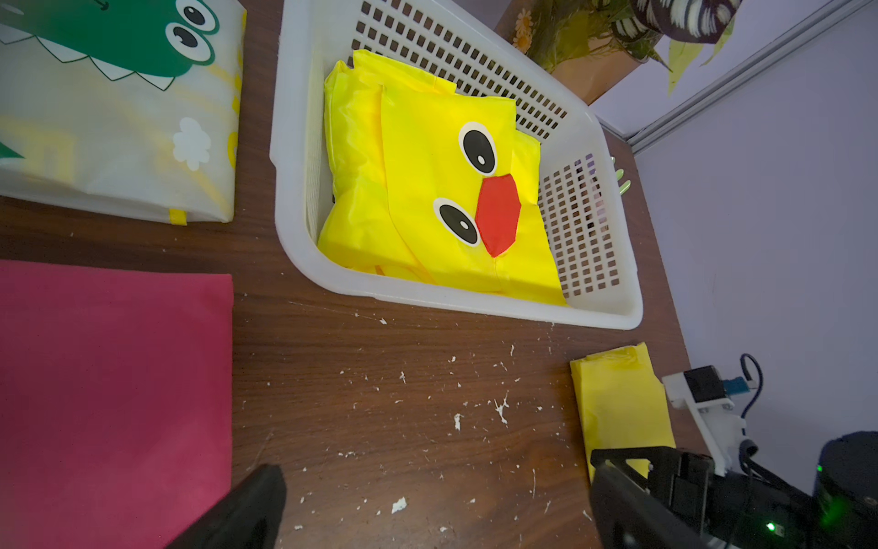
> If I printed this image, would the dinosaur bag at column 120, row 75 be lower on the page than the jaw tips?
No.
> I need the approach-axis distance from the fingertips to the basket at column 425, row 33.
11.5 inches from the fingertips.
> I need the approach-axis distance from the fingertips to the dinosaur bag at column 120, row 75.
6.3 inches from the fingertips.
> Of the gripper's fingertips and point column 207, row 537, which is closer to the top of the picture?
The gripper's fingertips are closer to the top edge than point column 207, row 537.
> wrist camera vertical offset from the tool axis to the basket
A correction of 6.4 inches up.
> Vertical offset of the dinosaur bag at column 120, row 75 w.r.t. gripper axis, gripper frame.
The dinosaur bag at column 120, row 75 is 4.6 inches up.
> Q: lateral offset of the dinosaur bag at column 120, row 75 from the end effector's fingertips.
7.6 inches left, more or less.
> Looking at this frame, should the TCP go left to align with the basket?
Yes
